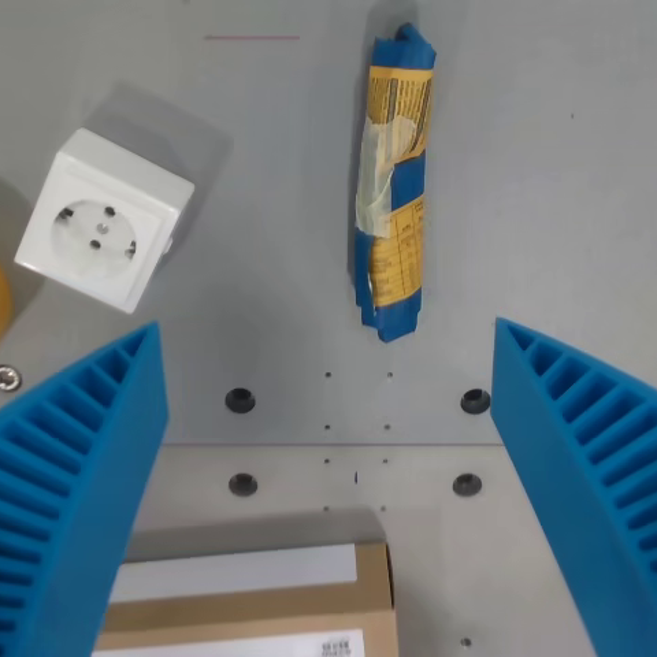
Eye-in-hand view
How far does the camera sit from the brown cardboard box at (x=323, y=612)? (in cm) That's 48.6 cm.
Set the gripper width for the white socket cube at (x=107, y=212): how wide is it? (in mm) Somewhere near 63 mm.
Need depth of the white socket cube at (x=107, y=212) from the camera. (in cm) 40.6 cm from the camera.
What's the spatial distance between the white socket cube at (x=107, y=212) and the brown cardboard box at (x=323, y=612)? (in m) 0.259 m or so.
